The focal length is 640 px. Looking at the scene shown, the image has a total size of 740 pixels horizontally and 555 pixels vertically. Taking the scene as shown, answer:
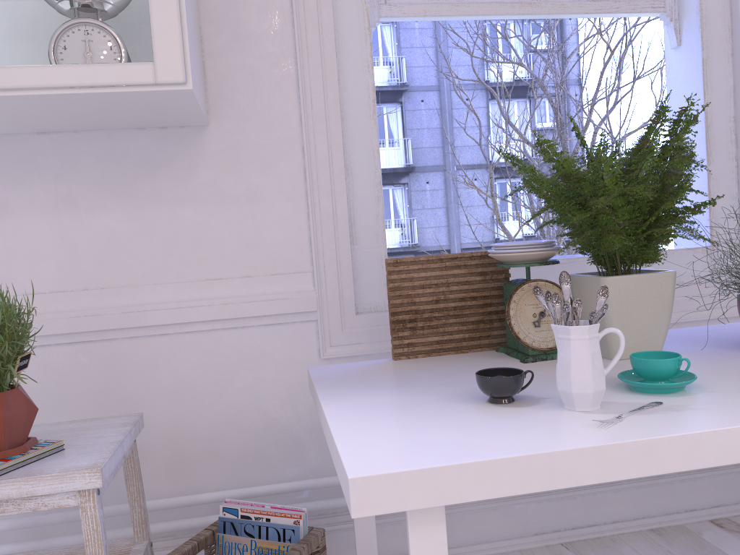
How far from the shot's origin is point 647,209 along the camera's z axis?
126 cm

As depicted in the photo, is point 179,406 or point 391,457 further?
point 179,406

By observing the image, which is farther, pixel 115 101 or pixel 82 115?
pixel 82 115

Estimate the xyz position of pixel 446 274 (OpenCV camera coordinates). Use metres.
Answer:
(0.18, -0.01, 1.50)

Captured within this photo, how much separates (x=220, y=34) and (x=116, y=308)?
77cm

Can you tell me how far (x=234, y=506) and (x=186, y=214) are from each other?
75 cm

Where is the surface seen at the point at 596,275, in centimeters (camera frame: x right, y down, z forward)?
(50, 0, 142)

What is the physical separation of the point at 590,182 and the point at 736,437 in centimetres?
55

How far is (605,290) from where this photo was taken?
3.23 ft

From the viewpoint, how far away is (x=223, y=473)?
1.74m

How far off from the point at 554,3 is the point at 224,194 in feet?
3.84

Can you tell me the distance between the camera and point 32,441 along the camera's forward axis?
1234 millimetres

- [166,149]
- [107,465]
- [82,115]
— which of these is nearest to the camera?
[107,465]

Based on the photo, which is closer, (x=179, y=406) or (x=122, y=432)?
(x=122, y=432)

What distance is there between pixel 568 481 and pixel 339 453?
0.29 metres

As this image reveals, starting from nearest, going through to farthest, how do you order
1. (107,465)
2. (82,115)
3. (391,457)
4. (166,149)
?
(391,457) → (107,465) → (82,115) → (166,149)

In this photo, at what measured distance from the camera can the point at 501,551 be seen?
180 centimetres

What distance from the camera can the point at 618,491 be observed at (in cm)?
192

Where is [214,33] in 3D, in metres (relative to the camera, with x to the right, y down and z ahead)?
(-0.41, -0.64, 1.69)

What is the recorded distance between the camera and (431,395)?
44.3 inches

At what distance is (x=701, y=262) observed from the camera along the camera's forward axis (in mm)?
1986

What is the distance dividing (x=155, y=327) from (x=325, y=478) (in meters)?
0.60

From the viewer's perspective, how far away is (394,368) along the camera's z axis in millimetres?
1385
